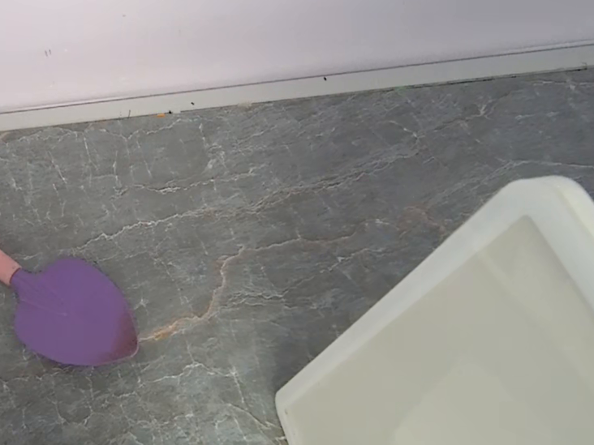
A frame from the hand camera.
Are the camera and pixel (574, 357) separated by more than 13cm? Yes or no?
yes
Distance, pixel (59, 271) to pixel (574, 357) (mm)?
312mm
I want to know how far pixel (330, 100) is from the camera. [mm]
486mm
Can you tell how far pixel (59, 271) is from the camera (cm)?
37.8cm
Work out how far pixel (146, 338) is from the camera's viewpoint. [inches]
14.6in
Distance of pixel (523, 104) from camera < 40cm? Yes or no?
no
